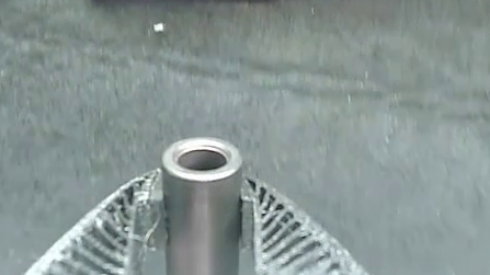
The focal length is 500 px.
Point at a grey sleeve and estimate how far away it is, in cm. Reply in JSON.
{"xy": [201, 241], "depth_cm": 12.0}
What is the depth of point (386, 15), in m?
0.20
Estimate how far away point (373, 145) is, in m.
0.18
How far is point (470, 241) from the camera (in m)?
0.17
